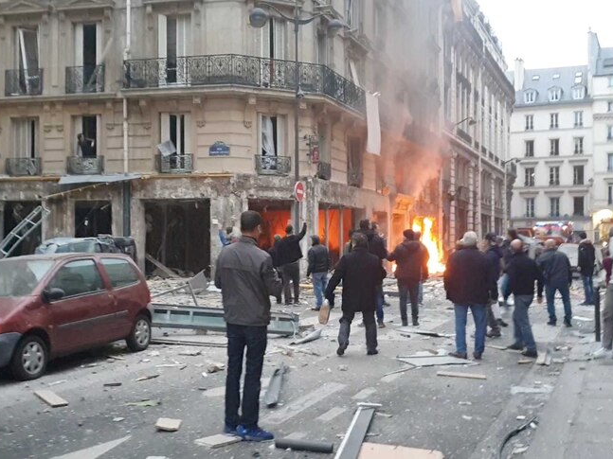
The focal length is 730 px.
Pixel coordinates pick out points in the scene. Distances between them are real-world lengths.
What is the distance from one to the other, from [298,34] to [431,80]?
14.6m

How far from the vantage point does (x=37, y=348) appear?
849cm

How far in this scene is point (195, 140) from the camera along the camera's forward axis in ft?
83.6

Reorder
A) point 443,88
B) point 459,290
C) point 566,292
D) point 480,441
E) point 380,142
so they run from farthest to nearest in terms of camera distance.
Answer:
point 443,88, point 380,142, point 566,292, point 459,290, point 480,441

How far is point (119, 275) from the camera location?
33.9 ft

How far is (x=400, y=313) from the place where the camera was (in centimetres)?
1490

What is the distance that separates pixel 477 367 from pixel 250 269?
14.7ft

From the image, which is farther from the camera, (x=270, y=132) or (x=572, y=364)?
(x=270, y=132)

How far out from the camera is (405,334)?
12568 mm

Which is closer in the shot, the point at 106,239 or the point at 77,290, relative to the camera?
the point at 77,290

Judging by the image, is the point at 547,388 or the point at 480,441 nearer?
the point at 480,441

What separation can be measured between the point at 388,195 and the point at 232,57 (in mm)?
11676

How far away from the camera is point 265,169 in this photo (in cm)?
2555

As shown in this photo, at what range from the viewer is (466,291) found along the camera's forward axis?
32.2ft

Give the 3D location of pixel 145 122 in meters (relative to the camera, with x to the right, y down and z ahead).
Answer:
(-5.80, -3.86, 26.01)

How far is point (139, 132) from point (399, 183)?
14.2 meters

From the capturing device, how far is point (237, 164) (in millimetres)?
25121

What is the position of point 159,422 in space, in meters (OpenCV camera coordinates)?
(-1.29, 1.70, 6.36)

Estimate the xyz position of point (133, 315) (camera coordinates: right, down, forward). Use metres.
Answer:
(-2.48, 1.24, 10.35)

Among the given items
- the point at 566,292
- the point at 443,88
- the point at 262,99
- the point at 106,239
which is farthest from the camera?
the point at 443,88

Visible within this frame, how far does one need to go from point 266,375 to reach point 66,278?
2.86 meters

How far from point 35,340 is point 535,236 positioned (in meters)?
34.4

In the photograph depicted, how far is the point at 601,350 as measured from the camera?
9.73 metres
